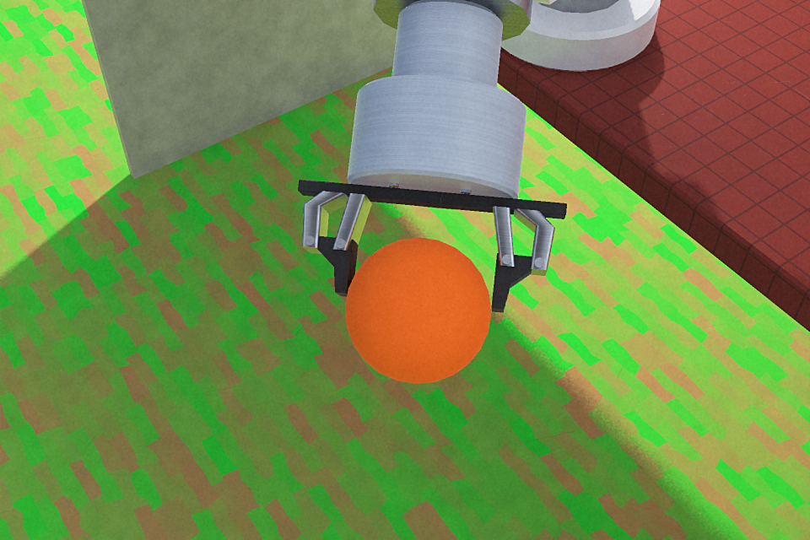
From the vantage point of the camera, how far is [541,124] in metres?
2.126

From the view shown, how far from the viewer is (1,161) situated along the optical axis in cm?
205.2

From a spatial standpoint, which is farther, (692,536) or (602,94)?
(692,536)

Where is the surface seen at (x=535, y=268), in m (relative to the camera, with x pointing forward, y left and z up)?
(0.464, -0.060, 0.001)

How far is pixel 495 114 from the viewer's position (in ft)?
1.493

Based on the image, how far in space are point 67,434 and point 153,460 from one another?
0.502ft

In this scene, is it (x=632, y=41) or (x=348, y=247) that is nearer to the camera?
(x=348, y=247)

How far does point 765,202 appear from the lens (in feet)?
2.142

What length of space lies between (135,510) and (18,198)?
2.519ft

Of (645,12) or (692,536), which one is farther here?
(692,536)

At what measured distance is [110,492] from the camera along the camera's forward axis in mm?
1546

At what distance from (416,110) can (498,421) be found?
1.233 m

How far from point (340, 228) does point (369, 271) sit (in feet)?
0.101

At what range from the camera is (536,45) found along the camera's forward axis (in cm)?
73.4

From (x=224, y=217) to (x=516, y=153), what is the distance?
1530 millimetres

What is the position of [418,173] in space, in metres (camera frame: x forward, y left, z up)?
(0.446, -0.006, 0.043)

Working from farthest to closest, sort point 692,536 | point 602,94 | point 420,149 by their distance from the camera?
point 692,536 → point 602,94 → point 420,149

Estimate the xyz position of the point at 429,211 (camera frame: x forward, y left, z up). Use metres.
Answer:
(1.953, -0.047, 0.115)

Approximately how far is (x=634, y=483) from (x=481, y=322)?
1186 millimetres

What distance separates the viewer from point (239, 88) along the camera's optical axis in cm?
203.2

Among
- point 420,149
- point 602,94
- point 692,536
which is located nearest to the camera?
point 420,149

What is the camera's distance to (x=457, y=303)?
0.445 meters

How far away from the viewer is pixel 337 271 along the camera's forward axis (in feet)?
1.557
